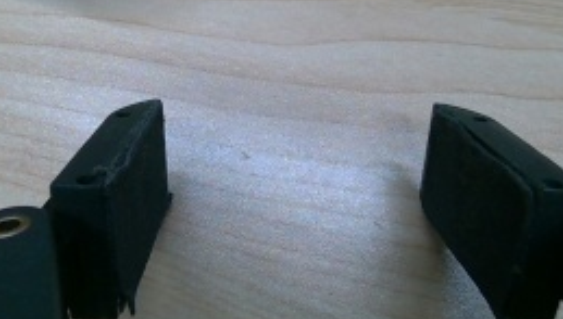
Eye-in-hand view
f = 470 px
Please report the distance between the lens and the point at x=246, y=228.
4.1 inches
Depth to the point at x=307, y=16, please.
5.1 inches
Which is farther away in this picture, the point at x=166, y=70 or the point at x=238, y=291?
The point at x=166, y=70
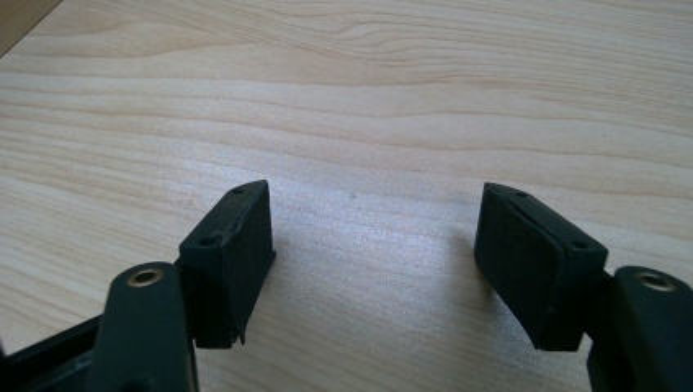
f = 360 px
Please report the distance between the lens and the point at x=424, y=159.
4.8 inches
Depth to the point at x=380, y=293, please.
3.9 inches
Which is farther away in this picture, the point at x=182, y=162 or the point at x=492, y=77?
The point at x=492, y=77
